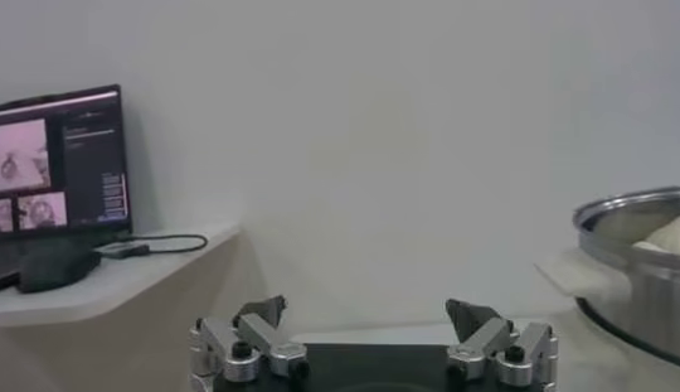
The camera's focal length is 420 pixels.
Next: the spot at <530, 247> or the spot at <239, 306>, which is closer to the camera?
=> spot at <530, 247>
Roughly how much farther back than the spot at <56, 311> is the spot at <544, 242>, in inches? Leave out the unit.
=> 9
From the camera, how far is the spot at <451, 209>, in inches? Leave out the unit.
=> 26
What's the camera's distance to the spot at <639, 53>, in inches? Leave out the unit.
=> 23
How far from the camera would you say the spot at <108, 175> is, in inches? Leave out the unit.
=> 28
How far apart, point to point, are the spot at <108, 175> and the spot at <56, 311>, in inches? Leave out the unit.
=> 15
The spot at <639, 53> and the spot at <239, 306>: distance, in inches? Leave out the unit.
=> 30
